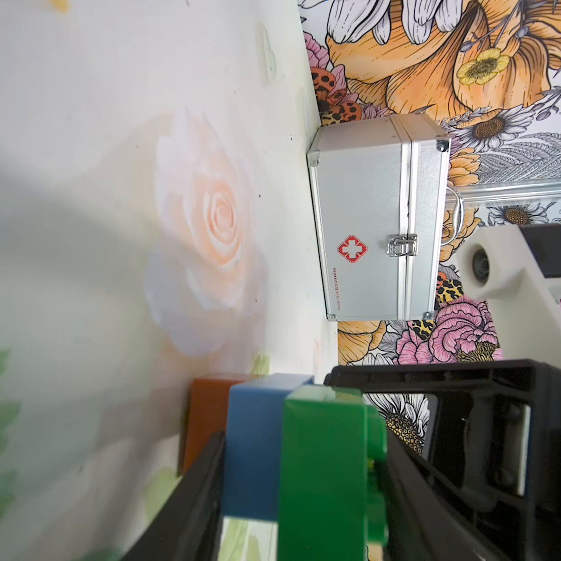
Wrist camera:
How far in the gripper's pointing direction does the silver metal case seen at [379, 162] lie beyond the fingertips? 319 mm
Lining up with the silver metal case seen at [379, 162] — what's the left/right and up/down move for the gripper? 89 mm right / 29 mm up
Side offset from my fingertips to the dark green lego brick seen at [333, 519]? 6 mm right
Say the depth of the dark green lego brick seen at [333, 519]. 67 mm
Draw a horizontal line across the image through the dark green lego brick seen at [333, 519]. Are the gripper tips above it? yes
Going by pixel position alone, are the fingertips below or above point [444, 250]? below
